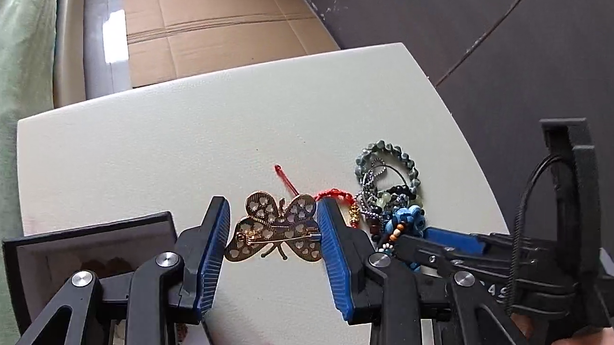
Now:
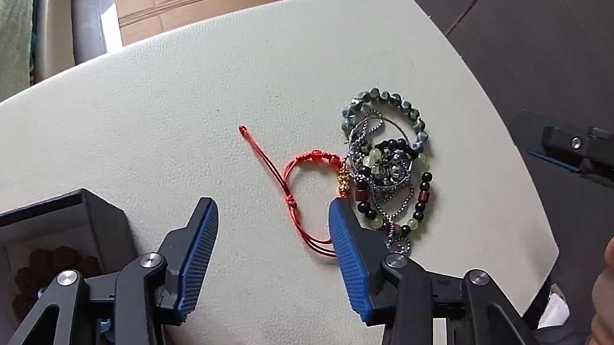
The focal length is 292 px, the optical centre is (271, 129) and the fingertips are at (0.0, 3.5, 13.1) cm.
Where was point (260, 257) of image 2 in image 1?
[284, 271]
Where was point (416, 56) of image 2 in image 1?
[415, 113]
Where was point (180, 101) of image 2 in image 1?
[211, 134]
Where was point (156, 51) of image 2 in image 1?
[190, 88]
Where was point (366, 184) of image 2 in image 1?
[378, 221]
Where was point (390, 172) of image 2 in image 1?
[393, 211]
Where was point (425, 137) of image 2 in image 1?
[418, 183]
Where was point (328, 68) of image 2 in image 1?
[343, 121]
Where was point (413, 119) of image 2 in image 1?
[409, 167]
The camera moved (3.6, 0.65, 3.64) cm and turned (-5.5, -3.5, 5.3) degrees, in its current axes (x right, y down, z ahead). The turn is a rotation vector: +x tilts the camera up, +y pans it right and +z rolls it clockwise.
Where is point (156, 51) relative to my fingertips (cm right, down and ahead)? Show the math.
Same point in image 1: (190, 88)
Lens distortion: too large to triangulate
Depth ≈ 20.2 cm
Right of the camera ≈ -8.6 cm
Down from the camera ≈ -5.8 cm
Offset = (right, down, depth) - fingertips = (-8.6, -5.8, 20.2) - (0.0, 3.5, 13.1) = (-8.6, -9.3, 7.1) cm
Would the fingertips close on that exact spot? no
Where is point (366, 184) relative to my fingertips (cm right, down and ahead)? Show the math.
Same point in image 1: (378, 221)
Lens distortion: too large to triangulate
Depth ≈ 17.3 cm
Right of the camera ≈ 5.9 cm
Down from the camera ≈ 3.5 cm
Offset = (right, down, depth) - fingertips = (5.9, 3.5, 17.3) - (0.0, 3.5, 13.1) = (5.9, 0.0, 4.2) cm
Would the fingertips close on that exact spot? no
